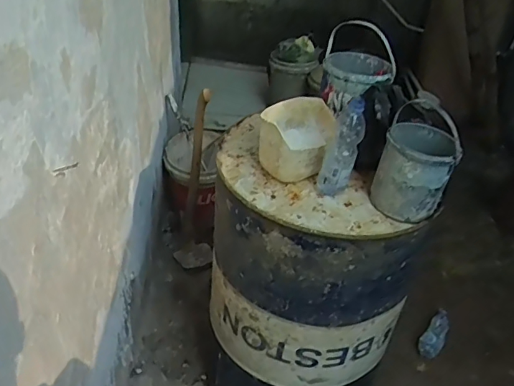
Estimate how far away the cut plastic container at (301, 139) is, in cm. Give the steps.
Opposite edges: (296, 97), (296, 181)
Physical span ≈ 20.2 cm
Span in pixels = 181 − 97 = 84 px
Focal length ≈ 490 px
Distance = focal length × physical span / span in pixels = 490 × 20.2 / 84 = 117.8 cm
